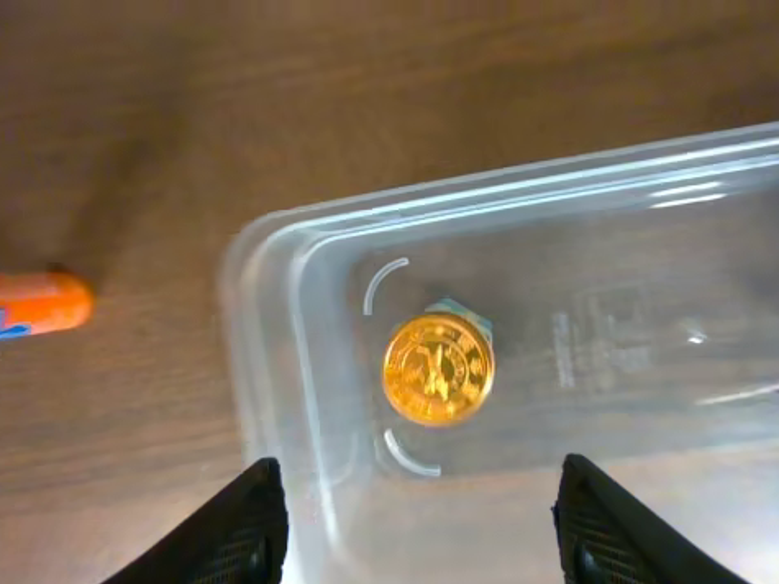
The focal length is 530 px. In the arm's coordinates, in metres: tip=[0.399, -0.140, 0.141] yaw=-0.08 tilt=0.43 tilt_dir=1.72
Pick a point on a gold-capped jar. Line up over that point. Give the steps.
Gold-capped jar: pixel (437, 368)
Spot straight below the gripper: (451, 382)
Gap right in the picture ≈ -0.004 m
Gap up in the picture ≈ 0.005 m
Picture right, in the arm's axes = (cos(yaw), sin(yaw)) = (cos(-0.08), sin(-0.08)) = (0.997, -0.080)
Picture up, in the arm's axes = (-sin(yaw), cos(yaw)) = (0.080, 0.997)
Move = gap right · picture right + gap up · picture up = -0.004 · (0.997, -0.080) + 0.005 · (0.080, 0.997) = (-0.004, 0.005) m
New position = tip + move = (0.399, -0.140) + (-0.004, 0.005) = (0.395, -0.135) m
Length of the move = √((-0.004)² + 0.005²) = 0.006 m
Lined up before moving (within 0.02 m)? 0.006 < 0.02, so yes
